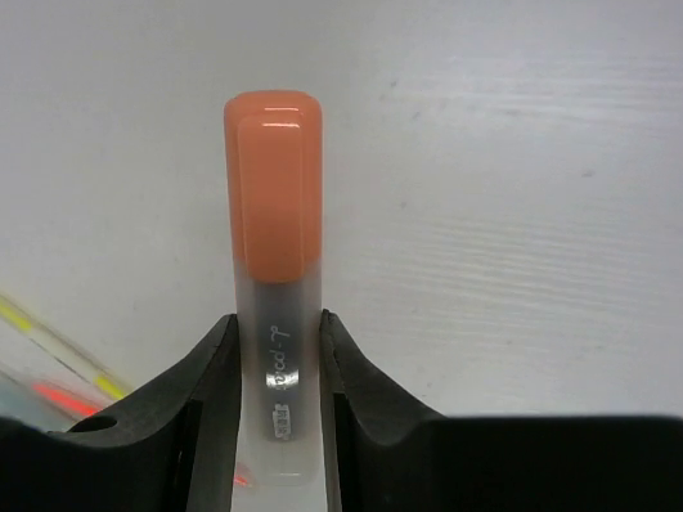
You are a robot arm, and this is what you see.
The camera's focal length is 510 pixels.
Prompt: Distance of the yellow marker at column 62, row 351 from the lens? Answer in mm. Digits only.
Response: 299

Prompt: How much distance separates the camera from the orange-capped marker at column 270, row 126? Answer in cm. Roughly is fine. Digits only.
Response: 11

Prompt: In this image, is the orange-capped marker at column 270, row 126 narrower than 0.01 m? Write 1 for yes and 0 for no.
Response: 0

